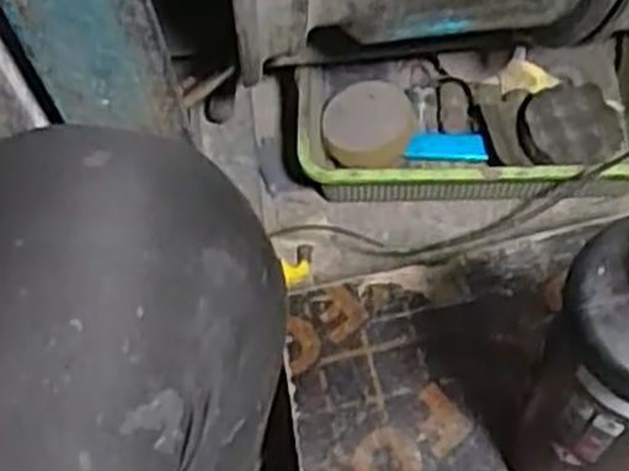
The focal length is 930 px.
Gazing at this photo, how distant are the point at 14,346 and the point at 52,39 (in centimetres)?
9.6

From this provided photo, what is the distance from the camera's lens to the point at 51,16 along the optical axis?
284 millimetres

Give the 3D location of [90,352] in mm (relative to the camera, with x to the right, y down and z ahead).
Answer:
(-65, 34, 272)

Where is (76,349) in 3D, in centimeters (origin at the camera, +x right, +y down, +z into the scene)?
(-6.8, 3.3, 27.1)

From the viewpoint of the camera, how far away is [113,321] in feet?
0.89

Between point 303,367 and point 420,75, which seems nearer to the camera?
point 303,367

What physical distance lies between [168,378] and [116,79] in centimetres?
10.2

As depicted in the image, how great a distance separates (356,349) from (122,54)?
0.34 meters

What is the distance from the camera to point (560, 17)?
23.69 inches

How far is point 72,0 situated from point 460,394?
388 millimetres

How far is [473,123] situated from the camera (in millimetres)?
836

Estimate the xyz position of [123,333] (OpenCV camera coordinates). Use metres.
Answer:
(-0.055, 0.029, 0.273)

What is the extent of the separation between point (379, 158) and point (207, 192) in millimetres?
520

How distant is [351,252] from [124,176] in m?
0.54

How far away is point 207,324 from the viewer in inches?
11.45

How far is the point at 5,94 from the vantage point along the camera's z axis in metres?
0.32

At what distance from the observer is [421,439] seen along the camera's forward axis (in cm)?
56.8

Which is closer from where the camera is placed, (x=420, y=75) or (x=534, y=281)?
(x=534, y=281)

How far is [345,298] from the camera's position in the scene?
2.006 feet

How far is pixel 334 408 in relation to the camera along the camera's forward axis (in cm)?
58.3

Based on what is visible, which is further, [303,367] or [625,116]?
[625,116]
